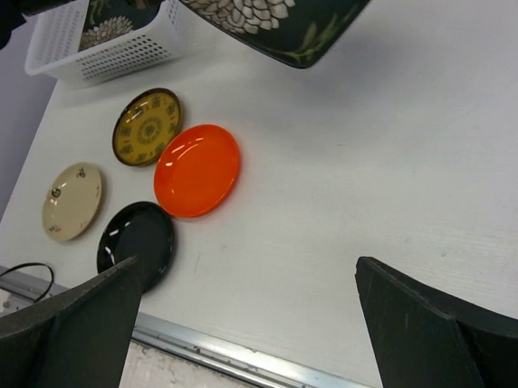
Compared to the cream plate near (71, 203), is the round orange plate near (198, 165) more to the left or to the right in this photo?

right

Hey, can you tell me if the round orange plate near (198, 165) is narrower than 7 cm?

no

